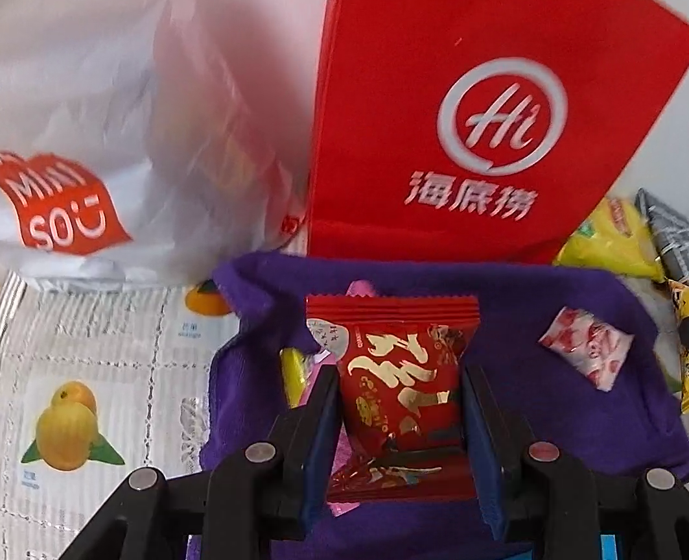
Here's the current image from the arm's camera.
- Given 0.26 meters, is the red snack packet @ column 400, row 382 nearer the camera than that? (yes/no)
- yes
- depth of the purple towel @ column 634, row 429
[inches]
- 9.6 inches
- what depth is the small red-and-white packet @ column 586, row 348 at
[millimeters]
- 277 millimeters
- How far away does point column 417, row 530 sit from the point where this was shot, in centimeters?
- 20.4 centimeters
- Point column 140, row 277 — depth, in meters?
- 0.265 meters
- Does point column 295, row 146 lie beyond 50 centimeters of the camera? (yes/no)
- no
